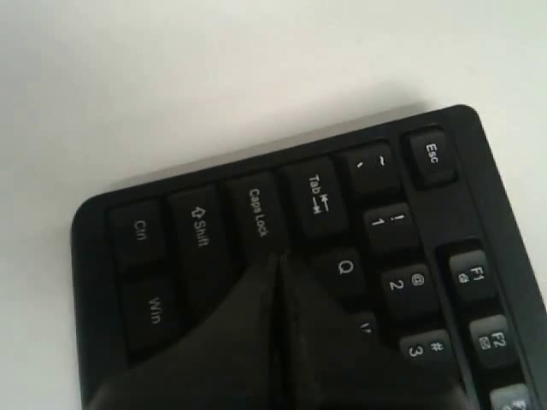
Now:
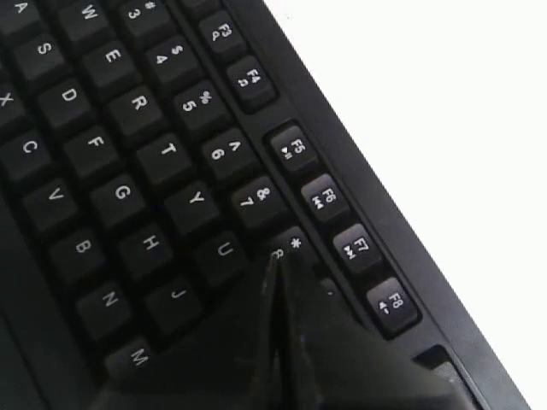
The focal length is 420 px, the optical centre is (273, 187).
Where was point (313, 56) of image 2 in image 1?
out of view
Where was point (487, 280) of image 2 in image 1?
out of view
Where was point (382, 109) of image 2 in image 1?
out of view
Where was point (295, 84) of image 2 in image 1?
out of view
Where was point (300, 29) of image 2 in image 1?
out of view
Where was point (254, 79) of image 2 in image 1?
out of view
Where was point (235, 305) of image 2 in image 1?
on the gripper
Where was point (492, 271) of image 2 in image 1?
out of view
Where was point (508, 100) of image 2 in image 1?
out of view
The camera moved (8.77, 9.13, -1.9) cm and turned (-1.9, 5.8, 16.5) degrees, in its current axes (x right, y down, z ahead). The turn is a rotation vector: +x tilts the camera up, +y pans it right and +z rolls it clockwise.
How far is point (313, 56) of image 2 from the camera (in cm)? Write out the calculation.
In image 1: out of view, so can't triangulate
Depth: about 16.3 cm
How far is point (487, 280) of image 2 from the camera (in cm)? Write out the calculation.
In image 1: out of view, so can't triangulate
Depth: about 14.7 cm
